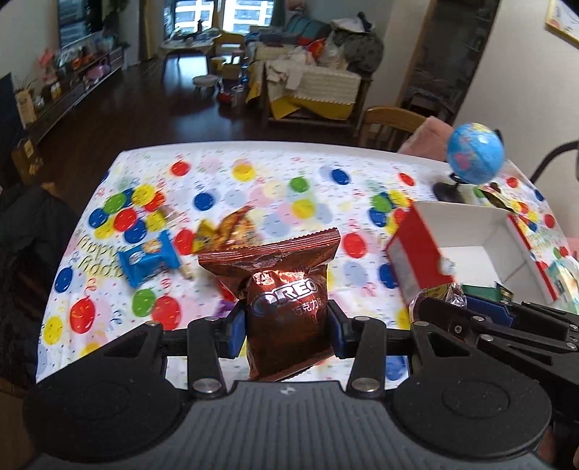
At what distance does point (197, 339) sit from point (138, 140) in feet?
7.30

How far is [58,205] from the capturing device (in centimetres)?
44.1

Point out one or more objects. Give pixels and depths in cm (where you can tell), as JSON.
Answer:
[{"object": "box", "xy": [409, 253], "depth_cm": 36.7}, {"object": "small clear-wrapped sweet", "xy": [170, 215]}, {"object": "wooden chair", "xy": [391, 127]}, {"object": "blue cookie packet", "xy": [150, 259], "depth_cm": 32.0}, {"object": "brown Oreo packet", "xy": [282, 300], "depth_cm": 12.9}, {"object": "small yellow packet", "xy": [205, 233]}]

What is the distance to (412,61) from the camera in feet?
5.59

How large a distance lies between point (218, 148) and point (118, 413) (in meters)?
0.58

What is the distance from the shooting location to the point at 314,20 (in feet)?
8.34

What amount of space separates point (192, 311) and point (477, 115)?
138.1 cm

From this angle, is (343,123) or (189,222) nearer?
(189,222)

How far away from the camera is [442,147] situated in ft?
2.81

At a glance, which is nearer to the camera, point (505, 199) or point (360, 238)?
point (360, 238)

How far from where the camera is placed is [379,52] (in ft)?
5.34

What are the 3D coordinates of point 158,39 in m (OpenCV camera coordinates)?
(-2.168, -3.411, 3.245)

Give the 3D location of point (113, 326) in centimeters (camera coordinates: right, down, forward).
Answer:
(-22.4, 11.1, 28.6)

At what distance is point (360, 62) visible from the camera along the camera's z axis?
1.70 meters

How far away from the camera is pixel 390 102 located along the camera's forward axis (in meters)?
2.03

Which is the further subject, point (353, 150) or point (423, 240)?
point (353, 150)

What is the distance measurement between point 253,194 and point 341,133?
1964 mm

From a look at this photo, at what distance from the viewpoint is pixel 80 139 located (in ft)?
5.70
